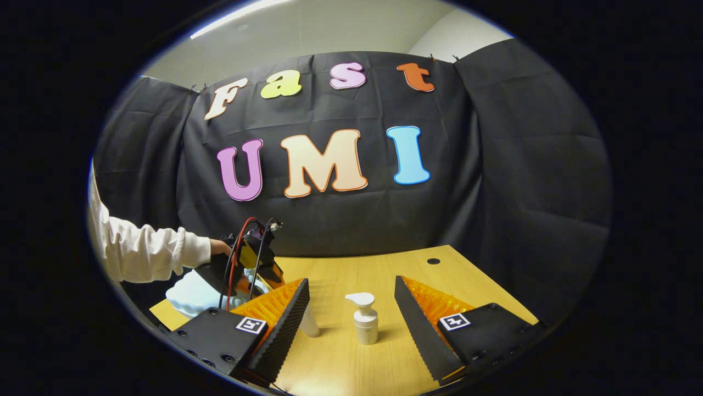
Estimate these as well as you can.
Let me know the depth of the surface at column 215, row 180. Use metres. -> 0.752 metres
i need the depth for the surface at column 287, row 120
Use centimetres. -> 73.7 centimetres
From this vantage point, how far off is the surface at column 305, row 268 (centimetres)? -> 72.4 centimetres
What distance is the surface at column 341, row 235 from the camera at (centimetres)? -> 80.2 centimetres
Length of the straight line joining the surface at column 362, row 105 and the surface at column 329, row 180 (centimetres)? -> 45.8 centimetres
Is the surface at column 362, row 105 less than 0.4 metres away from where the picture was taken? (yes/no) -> No
